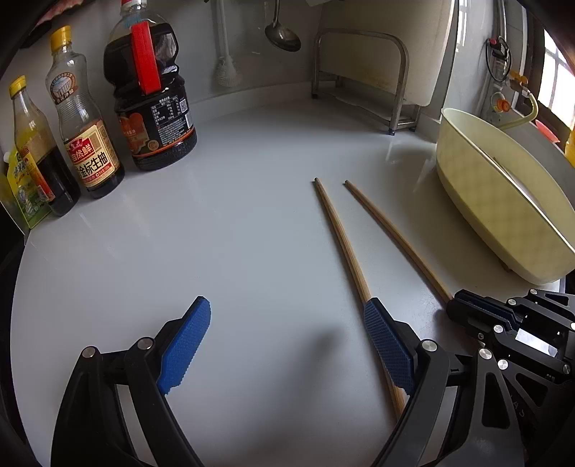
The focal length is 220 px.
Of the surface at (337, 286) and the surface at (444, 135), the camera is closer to the surface at (337, 286).
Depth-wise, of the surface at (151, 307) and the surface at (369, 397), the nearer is the surface at (369, 397).
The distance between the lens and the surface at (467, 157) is 14.3 cm.
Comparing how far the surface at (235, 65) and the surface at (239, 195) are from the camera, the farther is the surface at (235, 65).
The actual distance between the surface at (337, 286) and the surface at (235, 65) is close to 39.2 cm.
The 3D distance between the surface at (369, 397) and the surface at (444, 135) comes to 25.7 cm.
